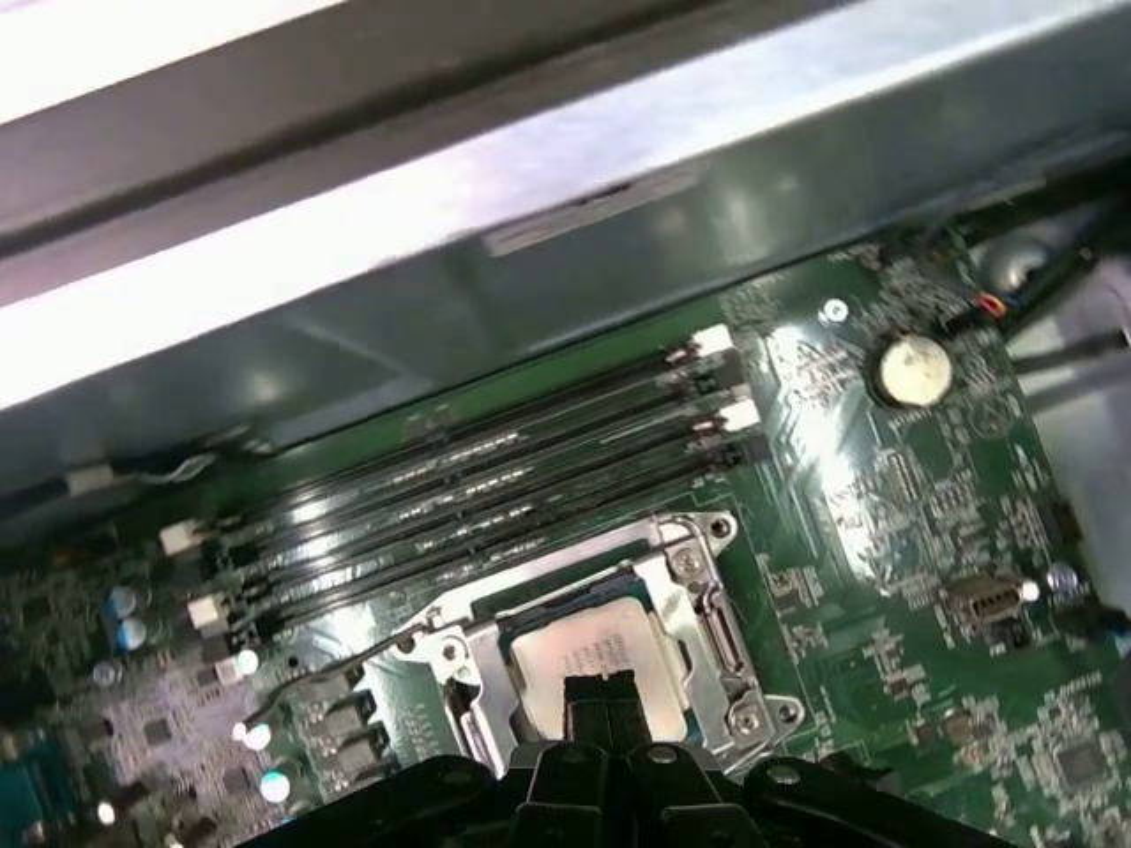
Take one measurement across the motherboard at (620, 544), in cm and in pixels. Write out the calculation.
Real span ≈ 29.8 cm
Endpoints: (37, 544), (1084, 544)
Span in the image = 1084 − 37 = 1047 px
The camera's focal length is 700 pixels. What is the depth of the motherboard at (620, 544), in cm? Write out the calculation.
Distance = focal length × real span / span in the image = 700 × 29.8 / 1047 = 19.9 cm
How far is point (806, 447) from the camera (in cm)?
19.9
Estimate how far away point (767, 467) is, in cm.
19.9
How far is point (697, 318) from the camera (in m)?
0.20
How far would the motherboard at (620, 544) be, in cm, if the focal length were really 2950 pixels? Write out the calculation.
Distance = focal length × real span / span in the image = 2950 × 29.8 / 1047 = 84.0 cm
